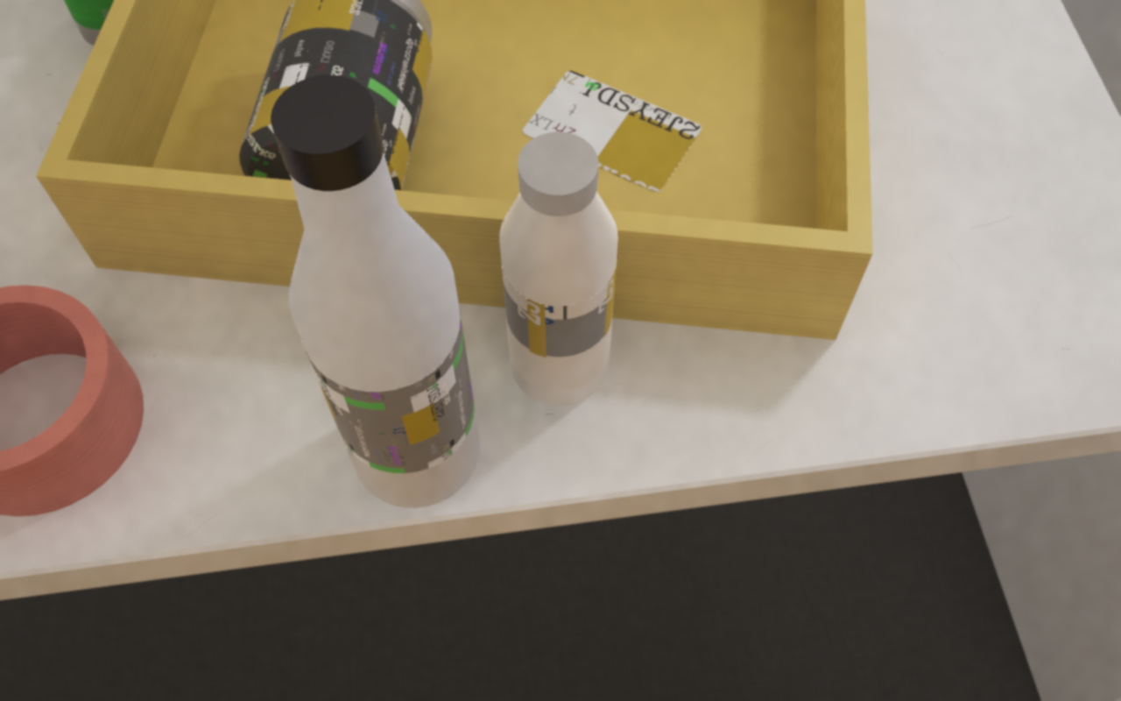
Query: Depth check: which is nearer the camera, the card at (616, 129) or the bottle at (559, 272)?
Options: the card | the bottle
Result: the bottle
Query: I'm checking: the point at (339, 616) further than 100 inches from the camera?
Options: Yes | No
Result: No
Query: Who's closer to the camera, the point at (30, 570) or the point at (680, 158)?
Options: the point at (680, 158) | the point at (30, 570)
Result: the point at (30, 570)
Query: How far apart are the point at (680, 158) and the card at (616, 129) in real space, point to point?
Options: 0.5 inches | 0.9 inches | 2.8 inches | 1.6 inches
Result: 1.6 inches
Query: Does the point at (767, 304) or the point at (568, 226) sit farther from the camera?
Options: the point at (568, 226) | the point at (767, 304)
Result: the point at (767, 304)
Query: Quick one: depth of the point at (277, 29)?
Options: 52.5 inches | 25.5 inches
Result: 25.5 inches
